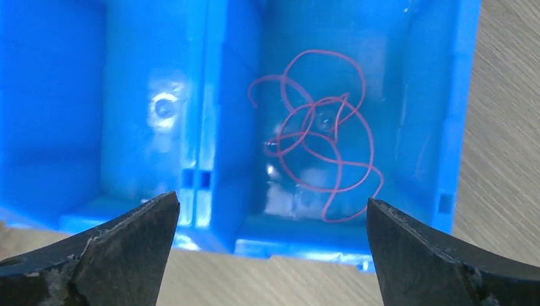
The point at (415, 189) closer than the point at (77, 201)? -> Yes
What's the depth of the point at (130, 132) in this frame? -> 32.7 centimetres
How long would a straight line from the point at (456, 54) to the point at (78, 222) be? -> 30.4 centimetres
